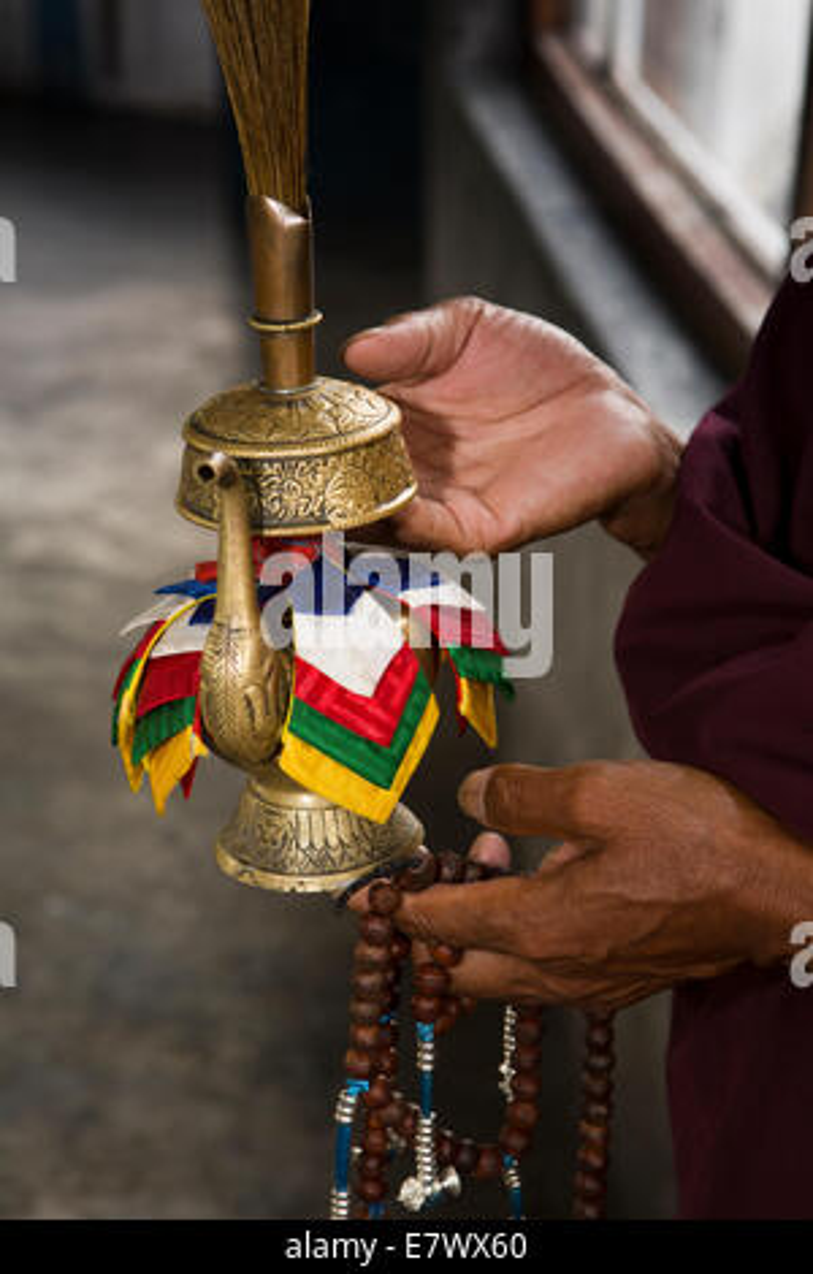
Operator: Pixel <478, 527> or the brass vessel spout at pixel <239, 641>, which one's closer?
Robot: The brass vessel spout at pixel <239, 641>.
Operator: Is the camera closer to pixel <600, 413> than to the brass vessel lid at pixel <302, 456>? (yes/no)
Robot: No.
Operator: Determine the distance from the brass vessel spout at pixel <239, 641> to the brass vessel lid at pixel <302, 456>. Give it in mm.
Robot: 71 mm.
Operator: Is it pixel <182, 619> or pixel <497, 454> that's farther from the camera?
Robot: Pixel <497, 454>.
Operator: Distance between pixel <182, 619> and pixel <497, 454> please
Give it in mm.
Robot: 231 mm.
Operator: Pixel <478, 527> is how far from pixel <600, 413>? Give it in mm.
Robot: 101 mm.
